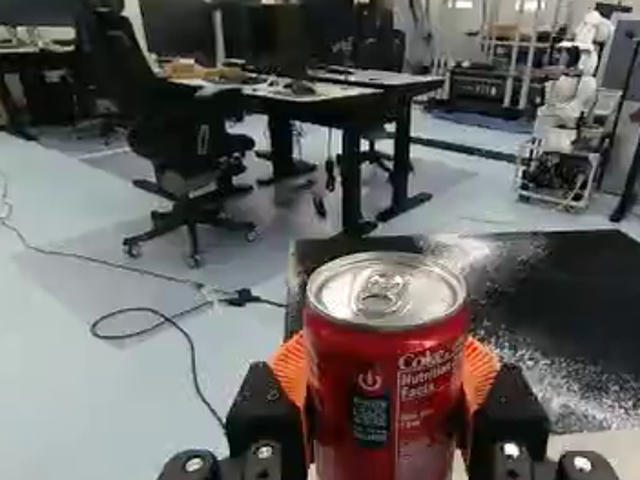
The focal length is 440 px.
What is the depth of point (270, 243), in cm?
235.6
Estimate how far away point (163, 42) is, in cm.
231.1
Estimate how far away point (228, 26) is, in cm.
244.8
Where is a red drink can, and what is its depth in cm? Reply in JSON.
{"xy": [381, 329], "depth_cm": 12.5}
